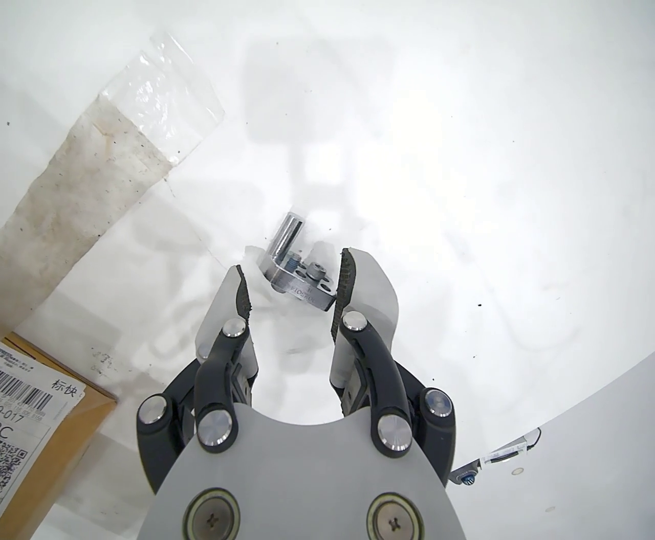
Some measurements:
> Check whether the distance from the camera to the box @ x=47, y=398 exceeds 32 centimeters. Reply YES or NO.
NO
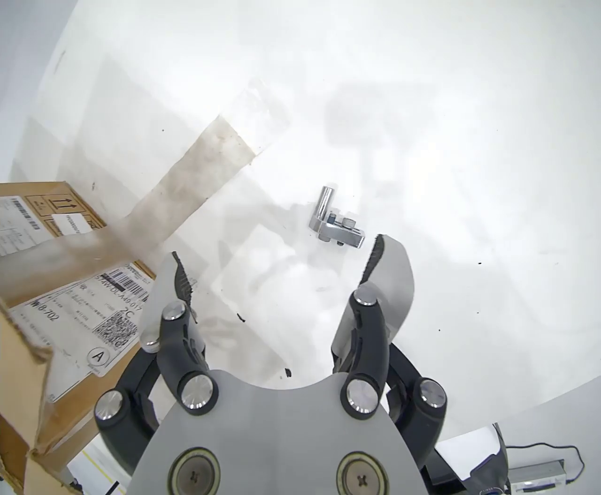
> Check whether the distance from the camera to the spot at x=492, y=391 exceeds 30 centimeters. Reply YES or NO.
NO
